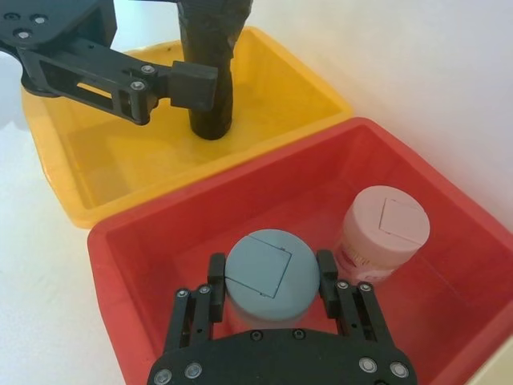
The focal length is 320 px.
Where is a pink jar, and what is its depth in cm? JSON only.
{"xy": [384, 233], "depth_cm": 19.3}
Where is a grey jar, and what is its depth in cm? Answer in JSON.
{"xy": [271, 275], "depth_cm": 16.4}
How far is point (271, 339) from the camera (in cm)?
10.8
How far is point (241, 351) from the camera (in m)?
0.104
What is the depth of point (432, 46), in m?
0.255
